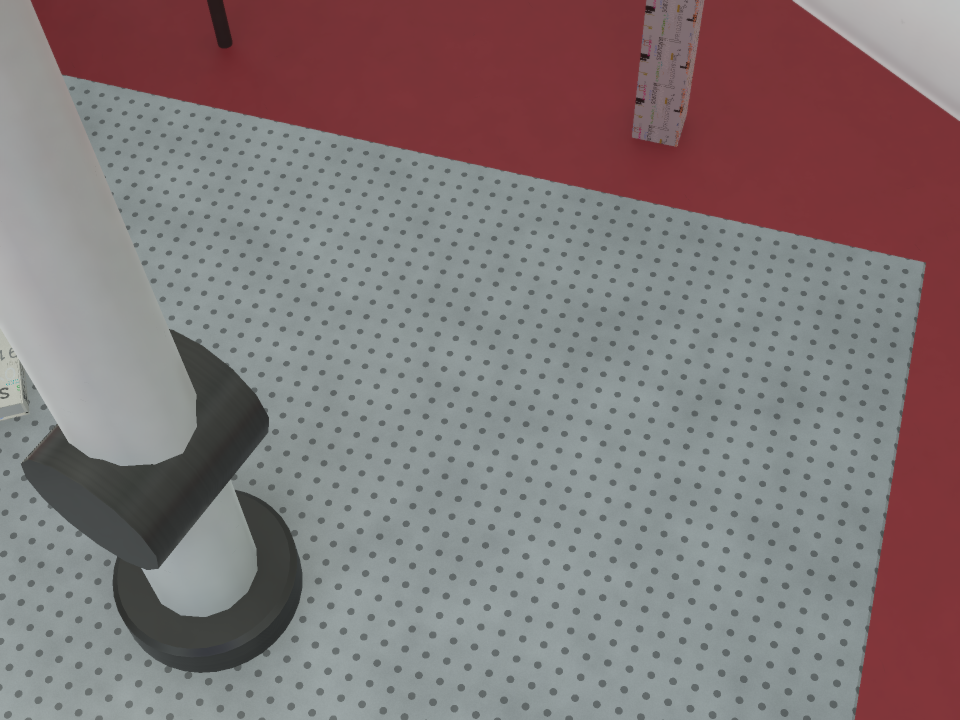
Prompt: How far away from the viewer does pixel [71, 661] sit? [centimetres] Leave out the unit.
Response: 85.4

Prompt: Compute the norm of the vector from pixel [759, 151] to pixel [71, 661]. [centimetres] Leave out the unit.
Response: 172.9

Prompt: Is pixel [82, 110] located more distant from the camera compared to pixel [271, 536]?
Response: yes

Prompt: How much distance separates the camera from pixel [119, 567]? [centimetres] Leave out the unit.
Response: 85.2

Prompt: Give me the depth of pixel [729, 210]. [centimetres] Leave out the unit.
Response: 223.9

Prompt: Give the depth of pixel [299, 176] relative to the camera. [centimetres] Leave out the unit.
Response: 107.8

Prompt: Does the gap between the lens and pixel [759, 151] exceed 300 cm?
Response: no

Prompt: Work out how far pixel [82, 110] is from pixel [729, 210]. [centimetres] Leave out the unit.
Response: 134.8

